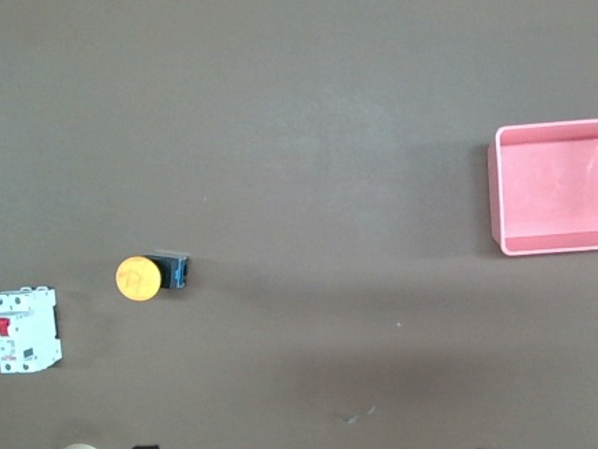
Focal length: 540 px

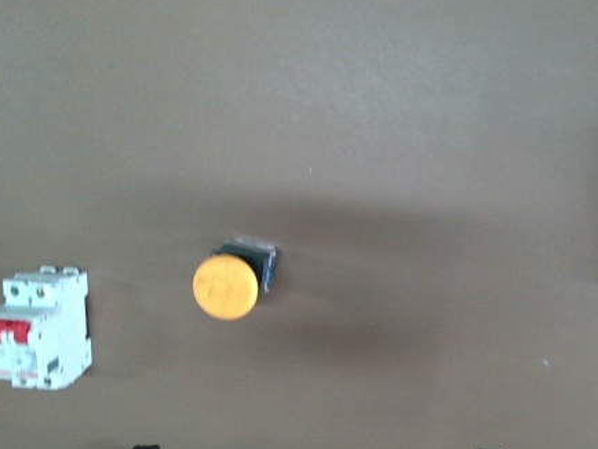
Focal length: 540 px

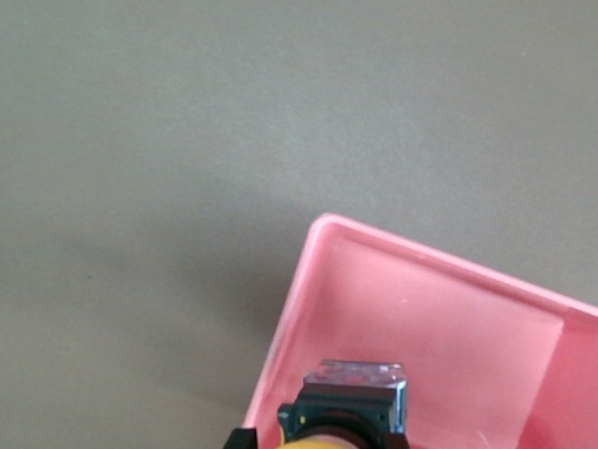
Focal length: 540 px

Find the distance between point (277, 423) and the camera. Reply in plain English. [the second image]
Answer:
41.5 centimeters, roughly.
